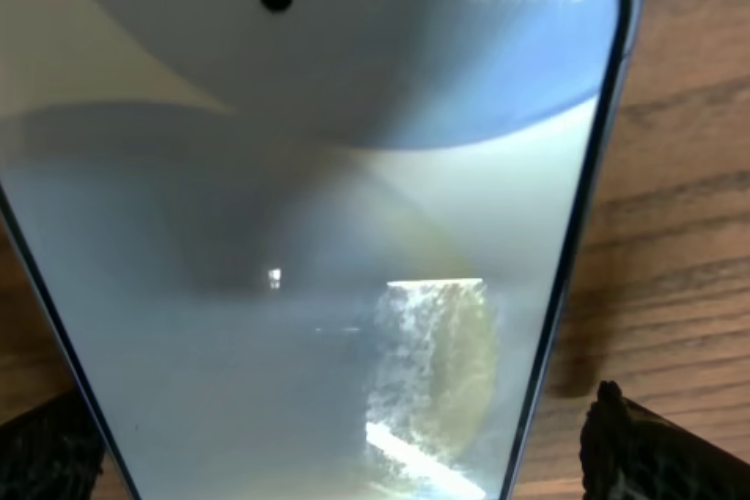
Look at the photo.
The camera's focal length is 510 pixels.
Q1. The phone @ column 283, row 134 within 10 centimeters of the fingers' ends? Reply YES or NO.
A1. YES

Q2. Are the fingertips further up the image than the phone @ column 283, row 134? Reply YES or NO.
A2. NO

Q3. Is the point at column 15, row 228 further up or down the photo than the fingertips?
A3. up

